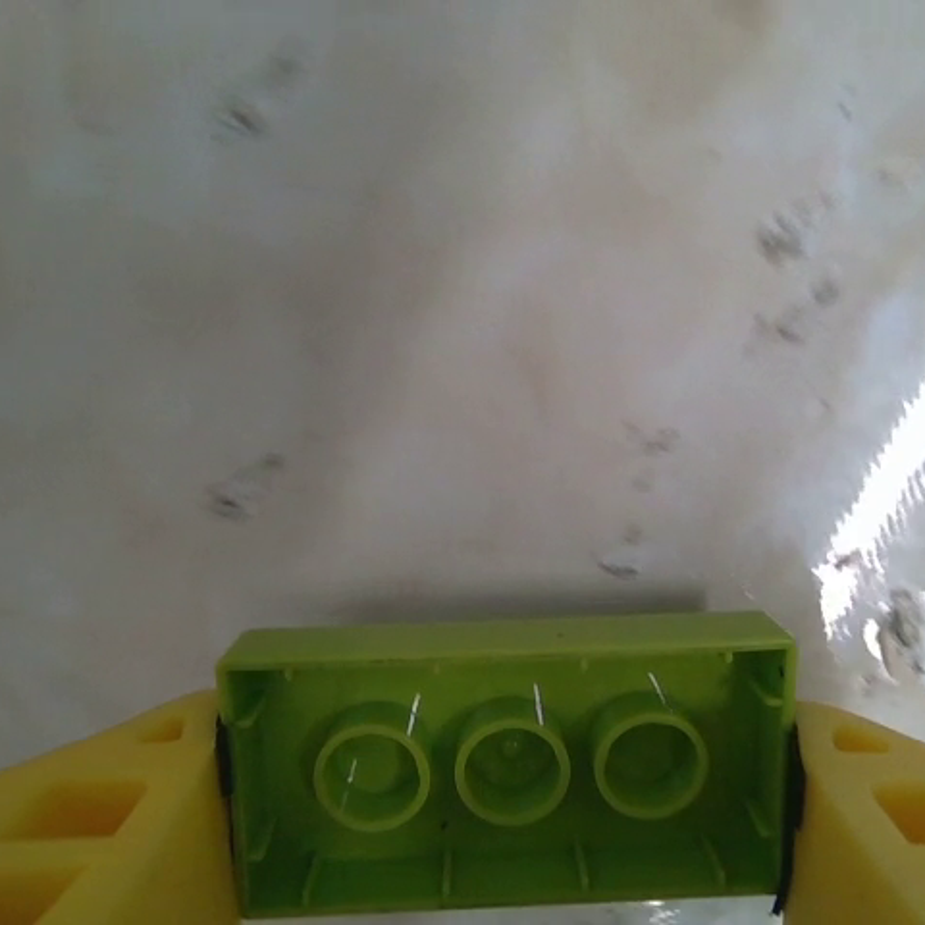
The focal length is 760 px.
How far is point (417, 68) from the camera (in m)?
0.098
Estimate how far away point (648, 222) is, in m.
0.098
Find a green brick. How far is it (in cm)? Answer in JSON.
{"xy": [584, 760], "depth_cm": 8.8}
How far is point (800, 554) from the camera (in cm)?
10.0
